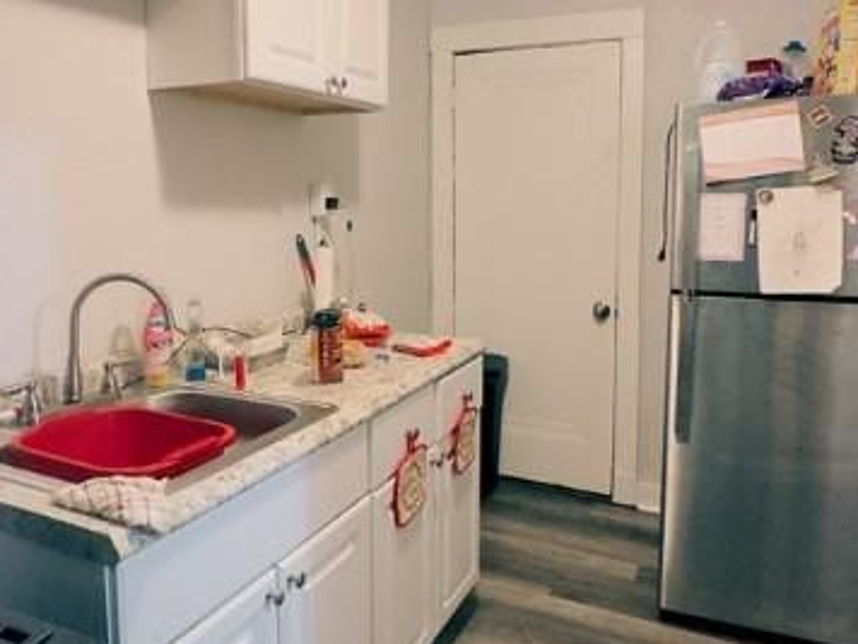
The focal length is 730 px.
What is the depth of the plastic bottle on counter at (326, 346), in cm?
179.3
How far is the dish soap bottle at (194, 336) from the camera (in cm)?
191.7
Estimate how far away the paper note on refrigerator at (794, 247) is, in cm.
204.7
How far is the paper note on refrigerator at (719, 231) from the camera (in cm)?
214.8
